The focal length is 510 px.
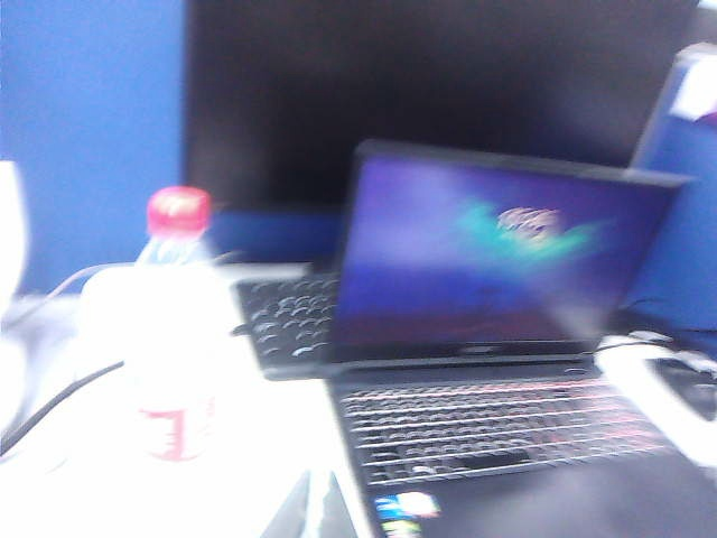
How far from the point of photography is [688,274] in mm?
877

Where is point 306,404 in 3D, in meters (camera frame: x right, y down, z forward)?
(-0.060, 0.130, 0.493)

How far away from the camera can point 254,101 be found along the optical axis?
0.494 metres

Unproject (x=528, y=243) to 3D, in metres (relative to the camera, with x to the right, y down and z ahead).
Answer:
(0.161, -0.027, 0.510)

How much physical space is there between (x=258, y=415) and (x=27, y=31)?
0.446m

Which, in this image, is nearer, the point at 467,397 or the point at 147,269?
the point at 147,269

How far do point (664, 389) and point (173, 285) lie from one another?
59.7cm

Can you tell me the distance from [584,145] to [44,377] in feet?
2.302

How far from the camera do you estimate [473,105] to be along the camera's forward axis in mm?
587

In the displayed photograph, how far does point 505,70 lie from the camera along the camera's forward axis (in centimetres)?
57.8

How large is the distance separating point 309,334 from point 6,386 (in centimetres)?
28.0

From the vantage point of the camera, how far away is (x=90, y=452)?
15.88 inches

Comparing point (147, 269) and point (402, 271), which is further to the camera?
point (402, 271)

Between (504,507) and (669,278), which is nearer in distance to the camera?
(504,507)

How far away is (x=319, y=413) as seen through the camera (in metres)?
0.485

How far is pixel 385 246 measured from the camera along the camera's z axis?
1.512 feet

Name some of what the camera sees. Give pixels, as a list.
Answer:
- water bottle (169, 337)

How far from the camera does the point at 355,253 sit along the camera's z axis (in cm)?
45.6
